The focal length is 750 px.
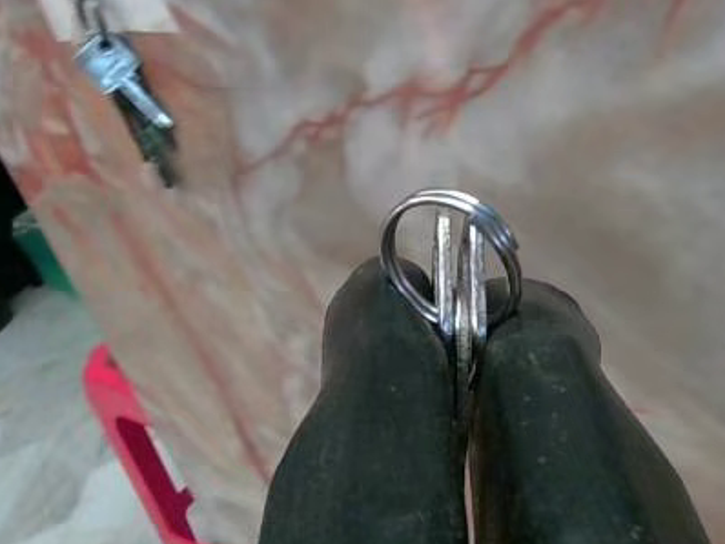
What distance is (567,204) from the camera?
0.813 ft

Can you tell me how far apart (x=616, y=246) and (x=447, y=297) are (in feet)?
0.591

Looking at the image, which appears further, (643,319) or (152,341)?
(152,341)

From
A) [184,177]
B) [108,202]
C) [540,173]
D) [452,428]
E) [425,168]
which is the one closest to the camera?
[452,428]

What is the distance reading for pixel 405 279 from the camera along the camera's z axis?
88 millimetres

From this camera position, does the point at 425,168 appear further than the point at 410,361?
Yes

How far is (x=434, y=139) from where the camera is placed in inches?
10.54

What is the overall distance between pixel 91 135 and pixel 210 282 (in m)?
0.109

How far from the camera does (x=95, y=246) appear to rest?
0.500 meters

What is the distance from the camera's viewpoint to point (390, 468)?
0.201ft

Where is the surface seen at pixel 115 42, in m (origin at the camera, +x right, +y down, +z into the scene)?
(-0.119, -0.110, 0.351)

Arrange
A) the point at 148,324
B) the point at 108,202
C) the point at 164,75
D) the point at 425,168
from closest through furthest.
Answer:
the point at 425,168 < the point at 164,75 < the point at 108,202 < the point at 148,324

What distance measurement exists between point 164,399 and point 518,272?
52.4 centimetres

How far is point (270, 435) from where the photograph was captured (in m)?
0.490

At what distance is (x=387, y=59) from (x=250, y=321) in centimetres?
20.8

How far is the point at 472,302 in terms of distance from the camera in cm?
8.2

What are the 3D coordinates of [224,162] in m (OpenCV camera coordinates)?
(-0.067, -0.053, 0.358)

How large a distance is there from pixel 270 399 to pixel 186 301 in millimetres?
81

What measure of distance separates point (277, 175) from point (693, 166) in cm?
18.7

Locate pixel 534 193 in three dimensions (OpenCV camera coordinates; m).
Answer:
(0.061, -0.028, 0.254)

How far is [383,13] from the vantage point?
0.252 m

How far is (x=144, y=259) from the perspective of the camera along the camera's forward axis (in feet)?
1.529
